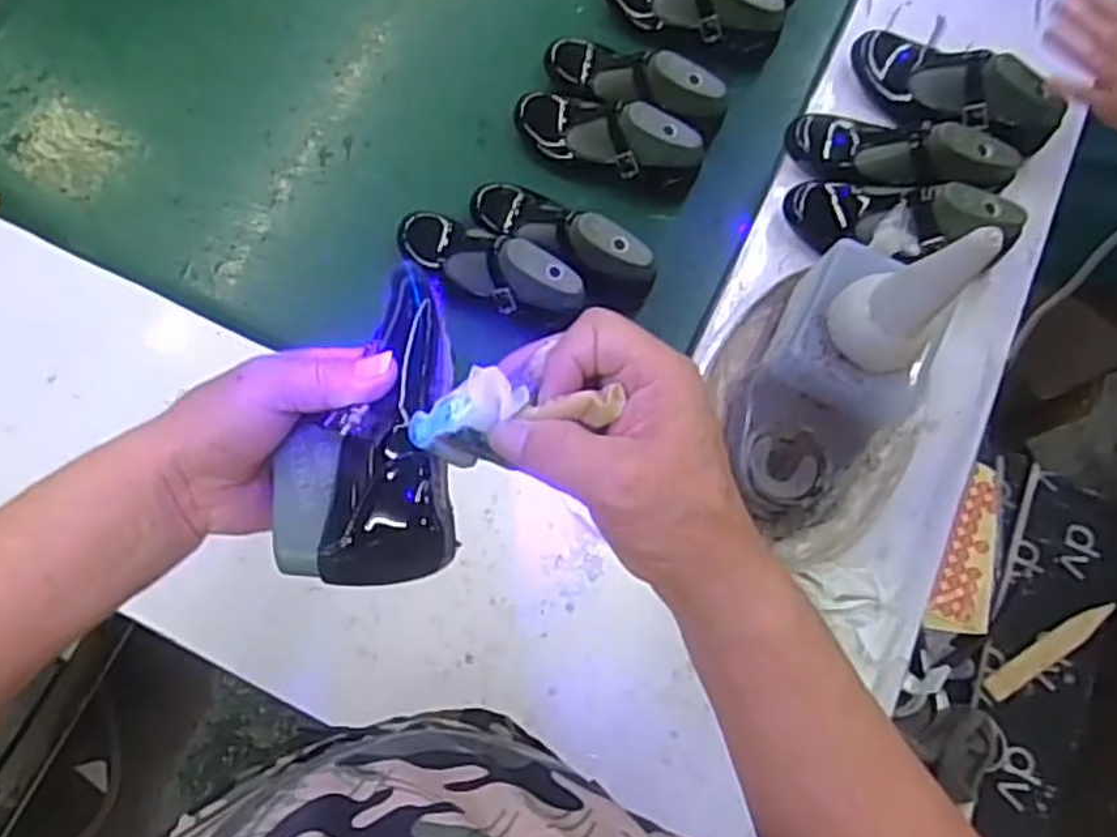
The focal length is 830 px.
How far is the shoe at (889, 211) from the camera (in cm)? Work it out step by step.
Edge pixels: (785, 220), (1025, 223)
True size parallel to the image plane: about 21.4 cm
Size in the image = sqrt((1025 - 785)^2 + (223 - 220)^2) = 240 px
Distance = focal length * true size / size in the image = 830 * 21.4 / 240 = 74.0 cm
